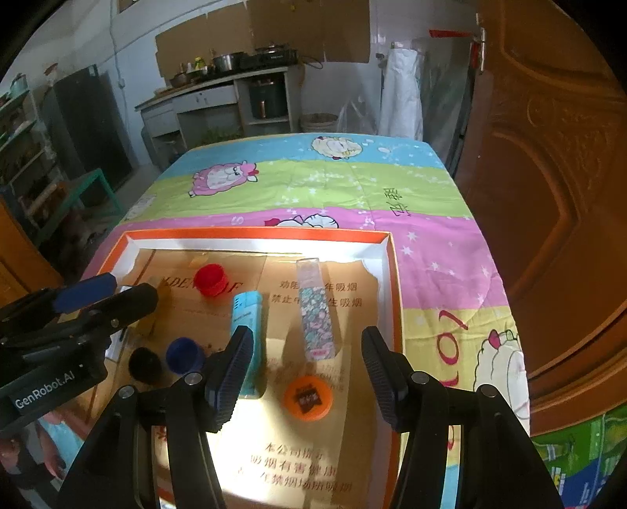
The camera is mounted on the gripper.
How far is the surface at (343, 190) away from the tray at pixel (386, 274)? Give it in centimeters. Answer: roughly 14.9 centimeters
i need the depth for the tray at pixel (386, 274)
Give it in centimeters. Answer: It's about 18.6 centimeters away.
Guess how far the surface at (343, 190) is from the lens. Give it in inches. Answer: The surface at (343, 190) sits about 11.5 inches away.
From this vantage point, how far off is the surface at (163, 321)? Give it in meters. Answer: The surface at (163, 321) sits about 0.187 meters away.
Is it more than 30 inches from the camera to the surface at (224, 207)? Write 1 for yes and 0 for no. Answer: 0
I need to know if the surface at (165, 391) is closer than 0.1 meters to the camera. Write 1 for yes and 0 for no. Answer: 1
